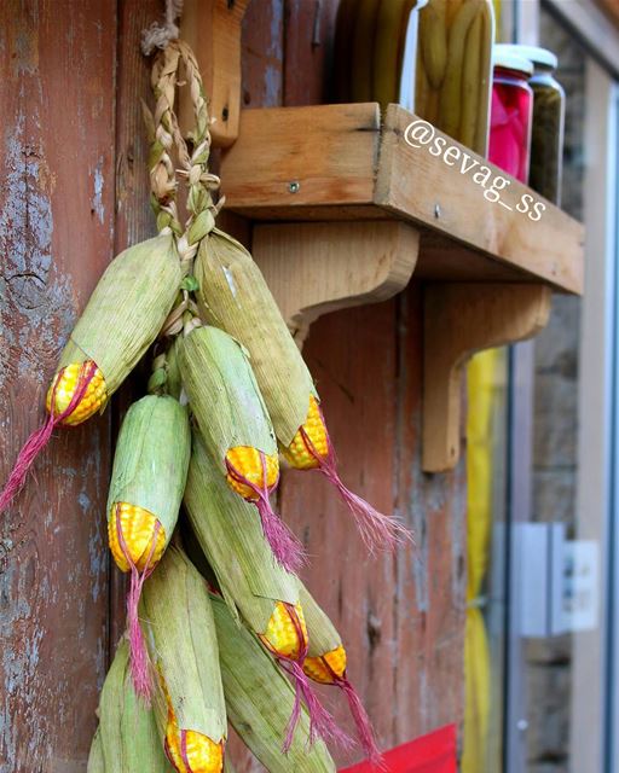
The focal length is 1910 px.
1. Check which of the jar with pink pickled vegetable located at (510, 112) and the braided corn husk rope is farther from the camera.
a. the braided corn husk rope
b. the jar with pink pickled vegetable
b
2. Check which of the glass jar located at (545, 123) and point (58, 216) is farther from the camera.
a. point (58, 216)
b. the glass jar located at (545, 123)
b
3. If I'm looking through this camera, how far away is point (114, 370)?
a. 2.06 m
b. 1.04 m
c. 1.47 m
c
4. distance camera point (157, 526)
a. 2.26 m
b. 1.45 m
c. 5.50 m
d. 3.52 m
b
